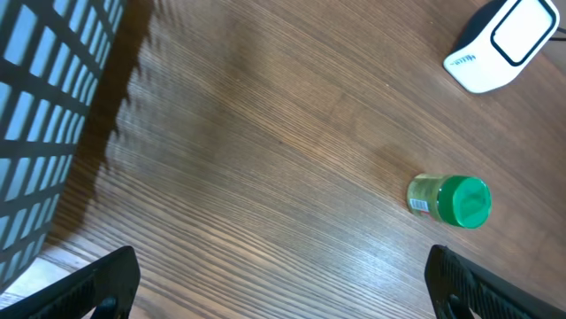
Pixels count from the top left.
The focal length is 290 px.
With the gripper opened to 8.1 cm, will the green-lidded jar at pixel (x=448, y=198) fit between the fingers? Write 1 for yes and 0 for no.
1
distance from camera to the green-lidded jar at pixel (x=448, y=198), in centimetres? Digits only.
35
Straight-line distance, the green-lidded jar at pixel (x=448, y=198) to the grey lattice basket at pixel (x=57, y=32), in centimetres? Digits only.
40
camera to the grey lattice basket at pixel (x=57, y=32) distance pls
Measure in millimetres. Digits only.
162
